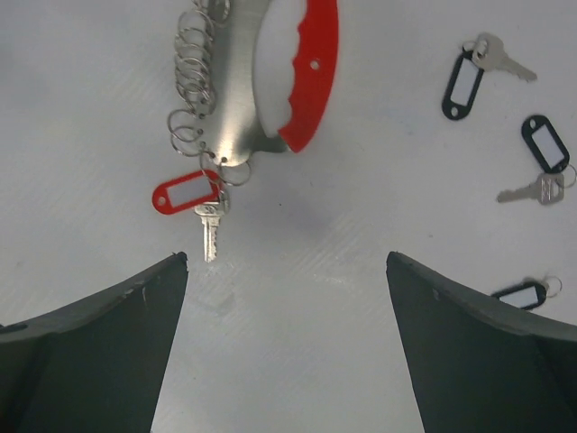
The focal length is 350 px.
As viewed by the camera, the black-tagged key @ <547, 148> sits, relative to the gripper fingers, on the right.
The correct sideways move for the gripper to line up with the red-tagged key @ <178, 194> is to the left.
